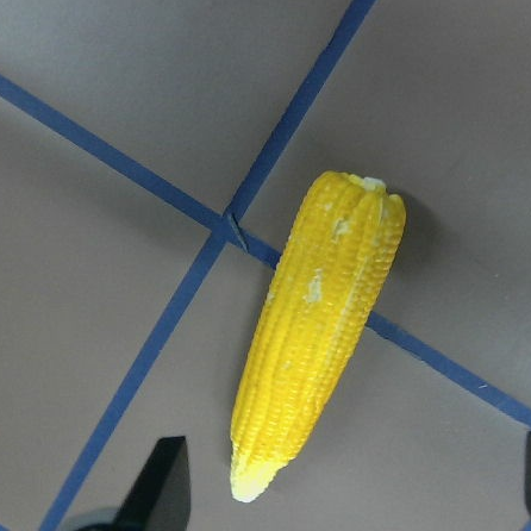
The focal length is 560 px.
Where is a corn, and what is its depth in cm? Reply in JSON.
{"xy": [345, 236], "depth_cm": 26.6}
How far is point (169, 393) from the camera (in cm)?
32.2
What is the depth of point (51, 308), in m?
0.315
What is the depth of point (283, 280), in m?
0.280
